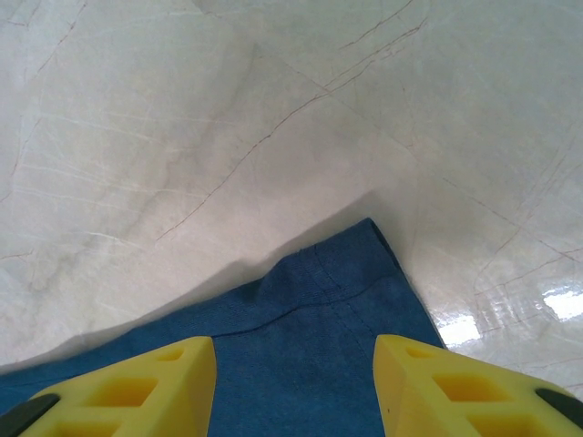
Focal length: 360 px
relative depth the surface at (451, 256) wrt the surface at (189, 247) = -2.6 cm
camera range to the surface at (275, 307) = 13.2 cm
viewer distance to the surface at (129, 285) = 15.0 cm
